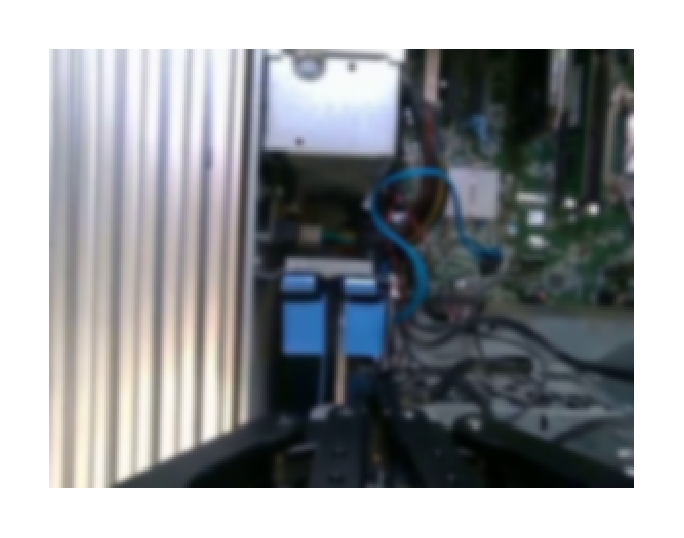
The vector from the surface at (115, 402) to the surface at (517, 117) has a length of 0.428 m.
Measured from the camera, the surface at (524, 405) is 0.260 m away.
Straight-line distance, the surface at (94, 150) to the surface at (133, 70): 0.079 m.
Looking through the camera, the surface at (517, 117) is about 0.306 m away.
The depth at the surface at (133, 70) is 0.335 m.
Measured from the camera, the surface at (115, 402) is 0.345 m away.
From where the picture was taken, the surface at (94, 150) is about 0.335 m away.
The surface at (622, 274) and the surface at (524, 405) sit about 0.167 m from each other.
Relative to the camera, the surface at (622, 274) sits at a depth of 0.333 m.
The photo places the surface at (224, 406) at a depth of 0.349 m.
